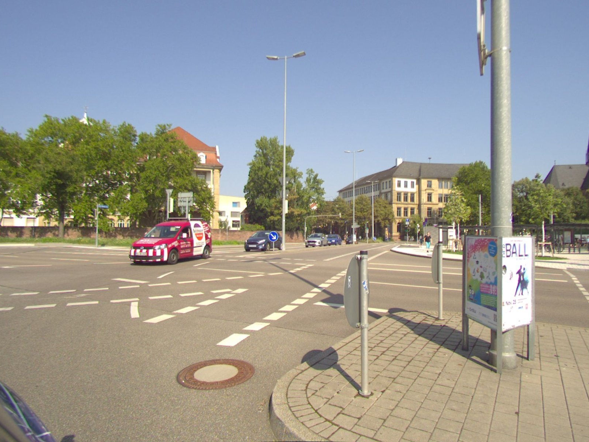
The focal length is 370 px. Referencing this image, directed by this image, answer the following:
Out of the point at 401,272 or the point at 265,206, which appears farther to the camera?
the point at 265,206

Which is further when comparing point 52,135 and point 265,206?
point 265,206

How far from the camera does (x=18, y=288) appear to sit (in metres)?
9.38

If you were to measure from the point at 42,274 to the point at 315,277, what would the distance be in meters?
9.10

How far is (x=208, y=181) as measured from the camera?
76579 millimetres

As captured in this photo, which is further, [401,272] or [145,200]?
[145,200]

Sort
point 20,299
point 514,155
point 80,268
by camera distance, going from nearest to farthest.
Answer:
point 514,155, point 20,299, point 80,268

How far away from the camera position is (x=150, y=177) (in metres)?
54.7

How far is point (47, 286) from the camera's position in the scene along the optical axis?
32.1 ft

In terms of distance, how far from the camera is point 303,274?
465 inches

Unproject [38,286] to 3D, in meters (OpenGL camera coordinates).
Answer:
(-6.76, -1.69, -9.91)

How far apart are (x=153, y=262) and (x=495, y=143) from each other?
15.0 meters

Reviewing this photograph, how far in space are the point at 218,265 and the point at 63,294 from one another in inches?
264

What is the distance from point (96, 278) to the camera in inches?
451

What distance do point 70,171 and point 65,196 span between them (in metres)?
3.41

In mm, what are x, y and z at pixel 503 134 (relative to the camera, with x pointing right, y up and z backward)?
(2044, 821, -3538)

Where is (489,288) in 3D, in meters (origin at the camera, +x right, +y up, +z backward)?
(4.69, -1.59, -8.72)

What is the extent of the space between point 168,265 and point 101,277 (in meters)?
3.56

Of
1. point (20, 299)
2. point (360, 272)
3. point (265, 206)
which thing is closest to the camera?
point (20, 299)

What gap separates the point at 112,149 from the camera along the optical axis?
5810cm

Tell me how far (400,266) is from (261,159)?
6781 centimetres

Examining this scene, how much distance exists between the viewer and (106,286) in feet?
31.7

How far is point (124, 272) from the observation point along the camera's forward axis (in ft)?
42.0
